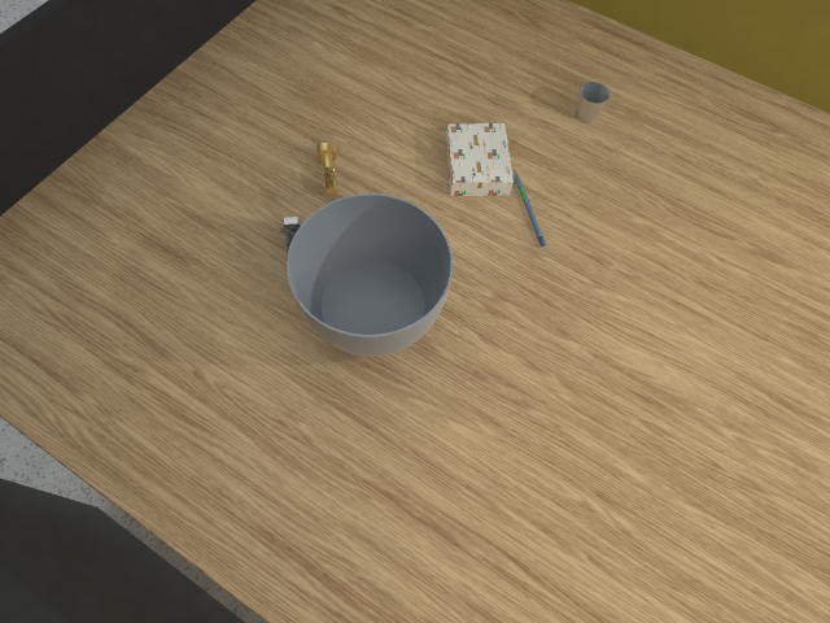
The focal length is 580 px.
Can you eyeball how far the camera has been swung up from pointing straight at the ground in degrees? 26°.
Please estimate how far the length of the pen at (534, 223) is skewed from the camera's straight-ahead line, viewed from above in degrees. 18°.
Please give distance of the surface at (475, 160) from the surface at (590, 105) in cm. 20.8 centimeters.
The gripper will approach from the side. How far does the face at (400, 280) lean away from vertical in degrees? 90°.
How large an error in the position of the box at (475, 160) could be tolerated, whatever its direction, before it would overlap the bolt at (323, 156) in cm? 16.4 centimeters.
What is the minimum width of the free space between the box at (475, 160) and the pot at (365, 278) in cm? 12.4 centimeters.
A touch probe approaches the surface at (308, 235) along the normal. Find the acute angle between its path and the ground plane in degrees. 3°.
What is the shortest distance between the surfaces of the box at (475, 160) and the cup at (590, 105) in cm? 12.6 centimeters.
